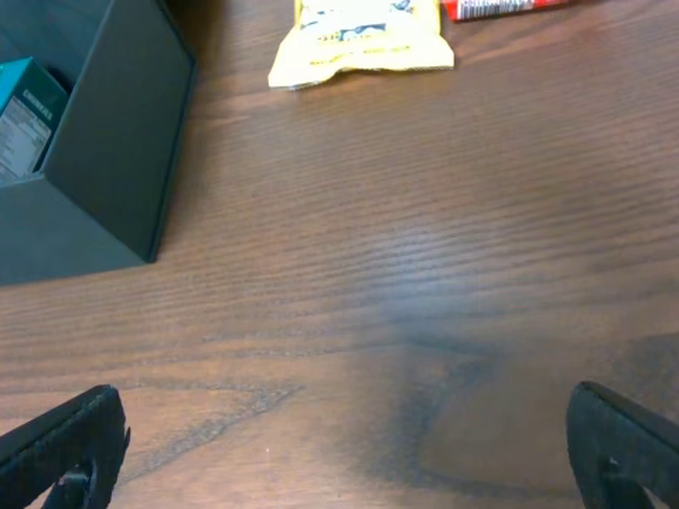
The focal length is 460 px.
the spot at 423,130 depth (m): 0.254
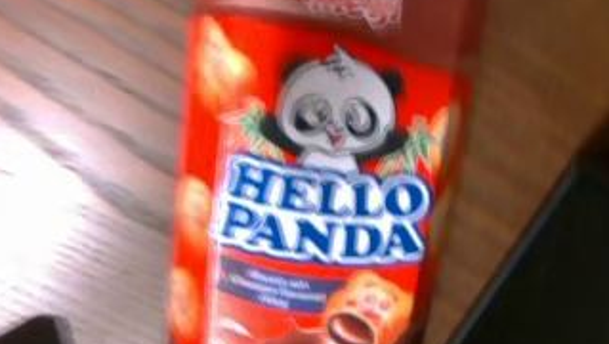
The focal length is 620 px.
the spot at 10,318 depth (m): 0.219
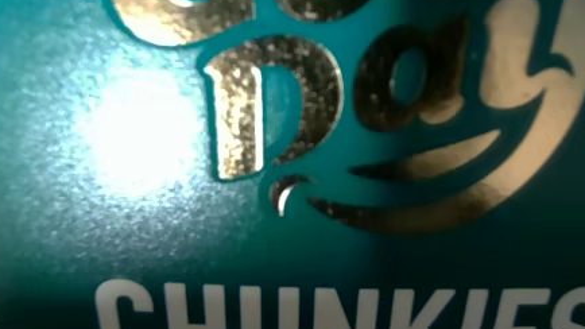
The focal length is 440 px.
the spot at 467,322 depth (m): 0.049
